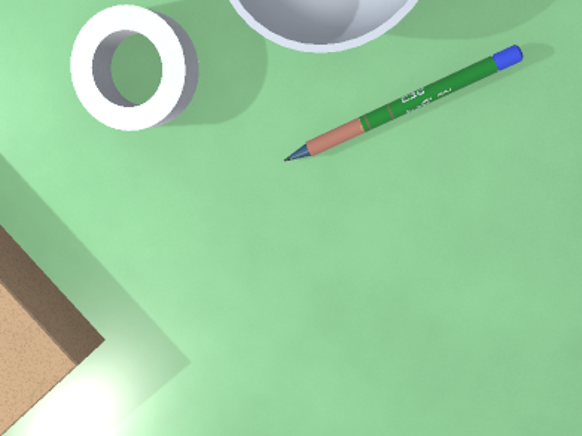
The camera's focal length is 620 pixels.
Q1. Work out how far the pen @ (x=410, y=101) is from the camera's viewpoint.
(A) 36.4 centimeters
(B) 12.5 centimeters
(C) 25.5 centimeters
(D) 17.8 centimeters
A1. C

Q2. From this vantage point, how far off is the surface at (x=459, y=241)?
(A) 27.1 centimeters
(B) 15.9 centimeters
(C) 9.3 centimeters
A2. A

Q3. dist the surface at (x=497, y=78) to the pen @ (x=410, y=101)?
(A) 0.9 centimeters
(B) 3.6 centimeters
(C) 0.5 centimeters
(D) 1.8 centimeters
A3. B

